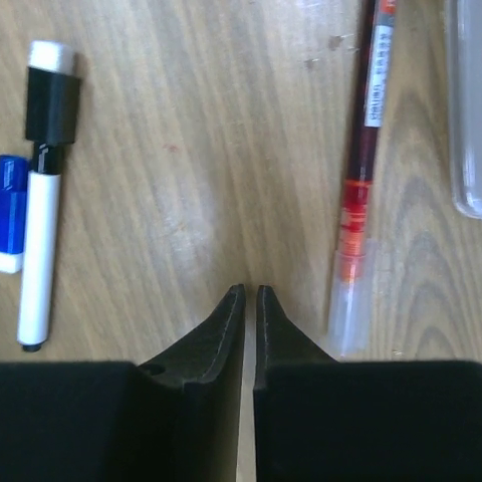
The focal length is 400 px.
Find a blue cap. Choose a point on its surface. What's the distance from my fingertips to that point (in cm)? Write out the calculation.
Where the fingertips would meet: at (250, 295), depth ≈ 14.9 cm
Blue cap: at (6, 196), depth ≈ 13.2 cm
Forward = object depth − fingertip depth = 13.2 − 14.9 = -1.7 cm
Right of the fingertips ≈ -8.2 cm
Down from the fingertips ≈ -3.5 cm
Distance = √(forward² + right² + down²) = √((-1.7)² + (-8.2)² + (-3.5)²) = 9.1 cm
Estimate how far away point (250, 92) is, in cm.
13.3
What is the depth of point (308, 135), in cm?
13.7
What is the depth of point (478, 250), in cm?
14.9
